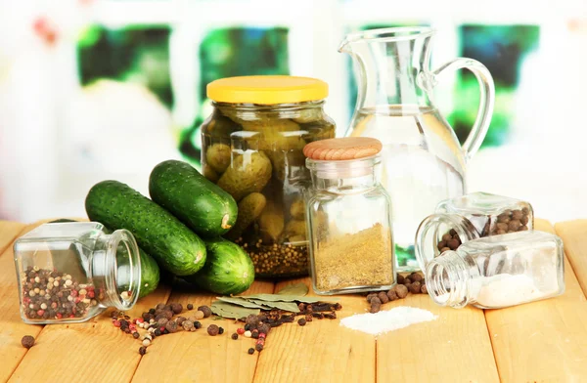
Can you estimate how long the glass jar of pickled cucumber at 266,162 is, in mm? -> I make the glass jar of pickled cucumber at 266,162 about 141 millimetres.
Is the glass jar of pickled cucumber at 266,162 more than 53 millimetres wide, edge to edge? (Y/N) -> Y
Any idea how wide the glass pitcher is, in mm? -> 104 millimetres, roughly.
